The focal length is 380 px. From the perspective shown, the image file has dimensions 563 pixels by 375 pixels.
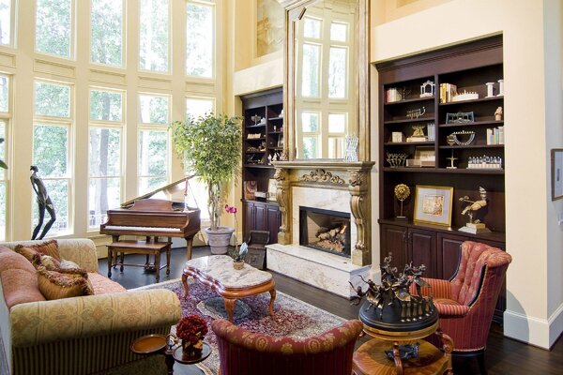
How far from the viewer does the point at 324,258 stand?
5414 millimetres

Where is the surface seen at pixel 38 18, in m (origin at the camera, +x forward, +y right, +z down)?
(6.23, -3.99, -2.77)

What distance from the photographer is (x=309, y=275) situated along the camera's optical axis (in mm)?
5465

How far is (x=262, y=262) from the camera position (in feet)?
20.7

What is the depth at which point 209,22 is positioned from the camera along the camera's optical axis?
8.09m

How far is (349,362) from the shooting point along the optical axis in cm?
196

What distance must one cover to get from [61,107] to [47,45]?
1016 millimetres

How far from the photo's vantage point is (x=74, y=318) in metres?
2.35

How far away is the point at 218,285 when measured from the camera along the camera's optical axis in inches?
160

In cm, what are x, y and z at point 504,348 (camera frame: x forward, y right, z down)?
(351, 206, 149)

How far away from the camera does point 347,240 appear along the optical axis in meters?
5.55

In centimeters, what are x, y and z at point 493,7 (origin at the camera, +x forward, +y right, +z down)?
(383, 213, -182)

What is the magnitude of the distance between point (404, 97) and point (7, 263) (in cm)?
477

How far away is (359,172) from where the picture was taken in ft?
16.5

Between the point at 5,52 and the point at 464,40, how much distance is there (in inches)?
256

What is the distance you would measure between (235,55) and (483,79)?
506 cm

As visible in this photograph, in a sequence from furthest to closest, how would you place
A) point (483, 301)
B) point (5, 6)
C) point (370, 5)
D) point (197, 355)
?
point (5, 6) → point (370, 5) → point (483, 301) → point (197, 355)

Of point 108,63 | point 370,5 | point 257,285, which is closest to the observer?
point 257,285

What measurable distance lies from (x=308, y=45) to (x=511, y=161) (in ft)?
11.3

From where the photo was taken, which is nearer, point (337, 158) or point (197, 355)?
point (197, 355)

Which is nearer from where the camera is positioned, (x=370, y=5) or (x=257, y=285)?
(x=257, y=285)

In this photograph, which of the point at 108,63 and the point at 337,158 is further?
the point at 108,63

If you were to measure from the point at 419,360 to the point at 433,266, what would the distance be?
7.30 feet
